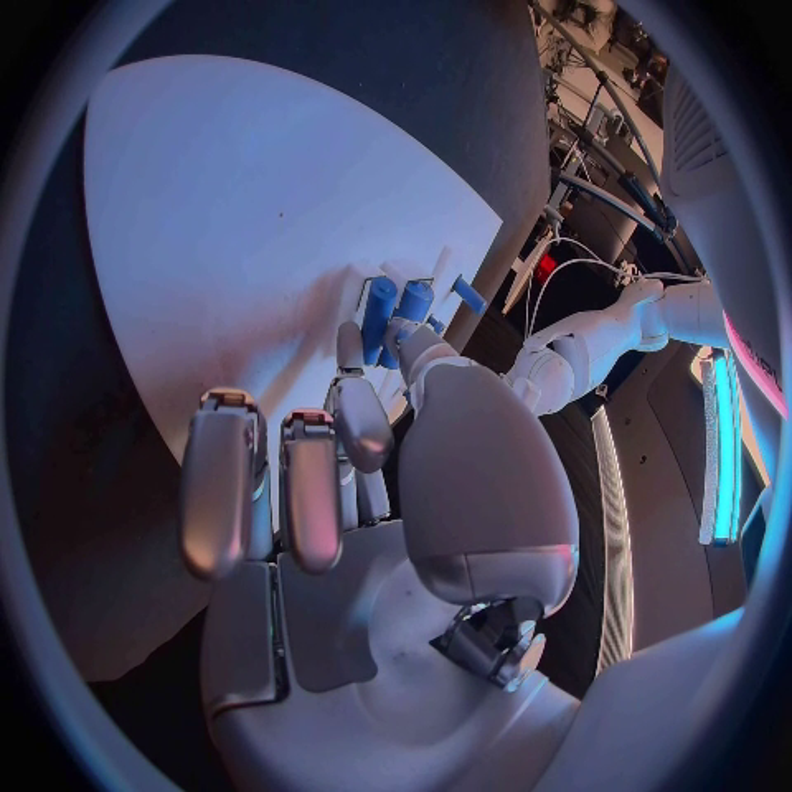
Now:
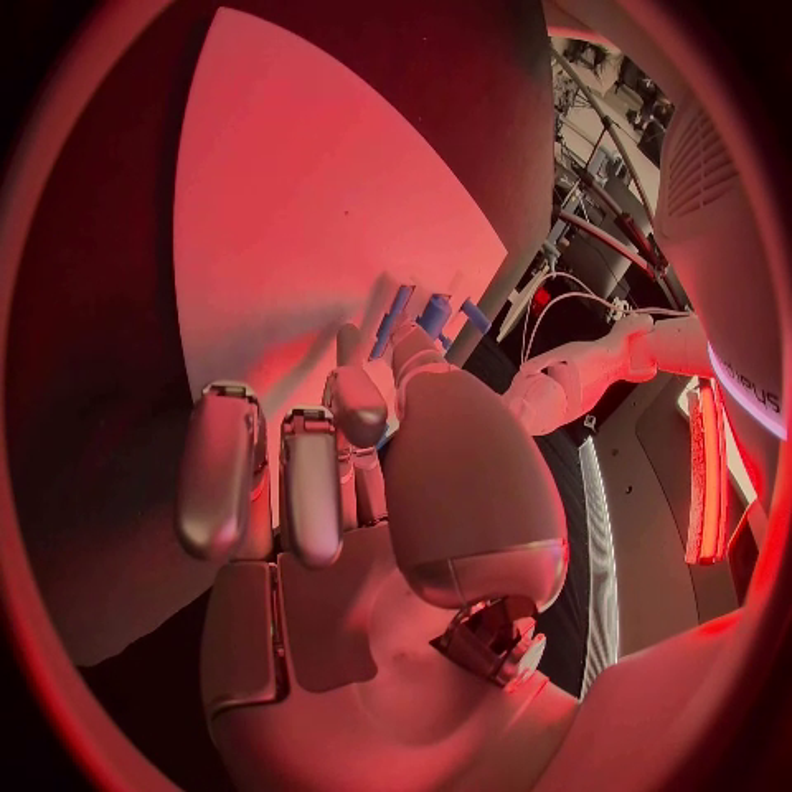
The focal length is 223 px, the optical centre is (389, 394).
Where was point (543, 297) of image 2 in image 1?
[548, 264]
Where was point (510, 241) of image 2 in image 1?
[505, 210]
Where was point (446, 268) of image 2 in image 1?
[427, 248]
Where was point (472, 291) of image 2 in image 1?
[464, 268]
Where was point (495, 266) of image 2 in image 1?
[490, 238]
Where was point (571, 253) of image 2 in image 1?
[575, 216]
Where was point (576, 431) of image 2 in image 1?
[587, 401]
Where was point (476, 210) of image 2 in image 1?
[455, 180]
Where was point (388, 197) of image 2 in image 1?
[332, 185]
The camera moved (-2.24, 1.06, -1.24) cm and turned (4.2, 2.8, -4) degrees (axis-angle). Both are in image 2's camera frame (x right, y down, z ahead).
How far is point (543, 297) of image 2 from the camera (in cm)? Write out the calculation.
Same point in image 1: (548, 264)
Lens distortion: too large to triangulate
Depth ≈ 147.3 cm
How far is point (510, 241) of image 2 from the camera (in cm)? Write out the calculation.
Same point in image 1: (505, 210)
Lens distortion: too large to triangulate
Depth ≈ 28.4 cm
